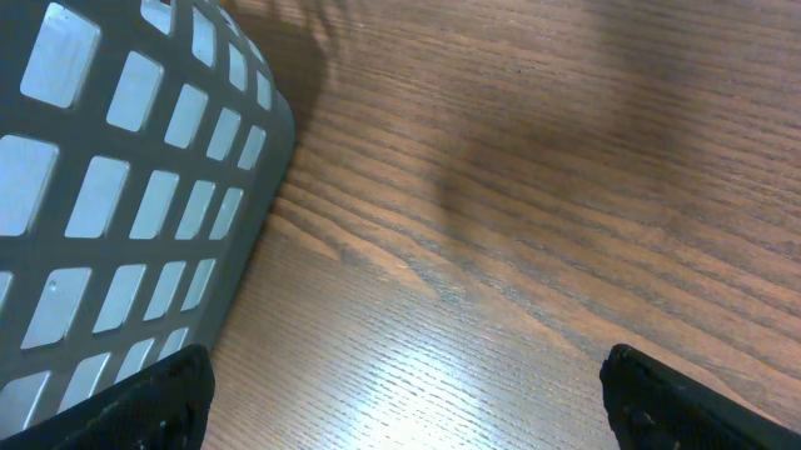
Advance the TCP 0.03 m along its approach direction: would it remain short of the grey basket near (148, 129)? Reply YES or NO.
YES

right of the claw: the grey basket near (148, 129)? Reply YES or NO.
NO

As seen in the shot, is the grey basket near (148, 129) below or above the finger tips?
above

